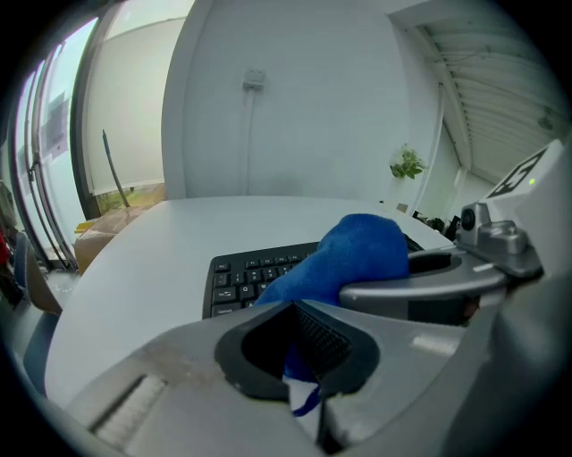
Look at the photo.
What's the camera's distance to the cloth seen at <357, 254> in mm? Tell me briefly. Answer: 88 mm, roughly.
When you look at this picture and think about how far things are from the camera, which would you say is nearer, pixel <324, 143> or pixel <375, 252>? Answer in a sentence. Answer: I'd say pixel <375, 252>.
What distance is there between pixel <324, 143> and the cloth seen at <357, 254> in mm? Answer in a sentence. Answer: It's about 731 mm.
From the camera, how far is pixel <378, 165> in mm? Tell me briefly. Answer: Depth: 799 mm.
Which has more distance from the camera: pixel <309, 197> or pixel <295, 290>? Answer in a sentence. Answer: Pixel <309, 197> is the more distant one.
